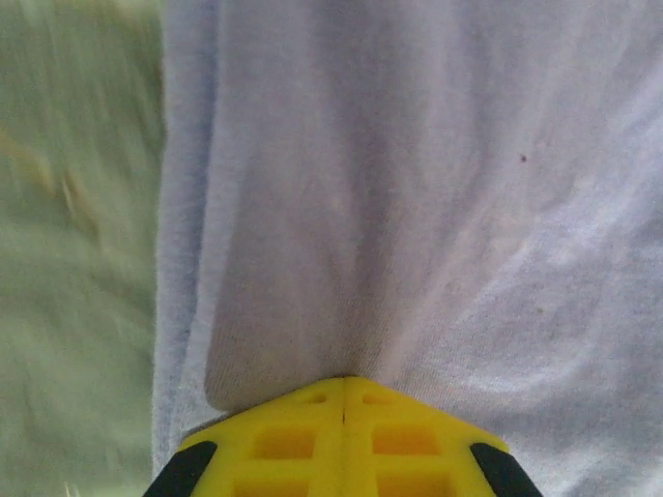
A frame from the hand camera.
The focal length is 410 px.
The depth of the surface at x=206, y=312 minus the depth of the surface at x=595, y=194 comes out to -3 centimeters.
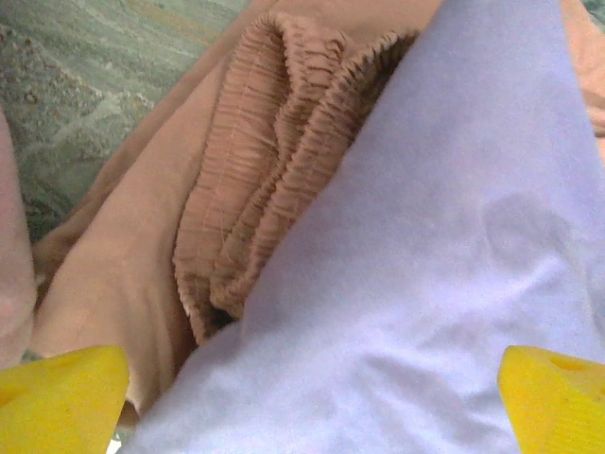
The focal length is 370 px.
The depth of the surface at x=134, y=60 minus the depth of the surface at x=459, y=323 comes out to 3 centimeters.
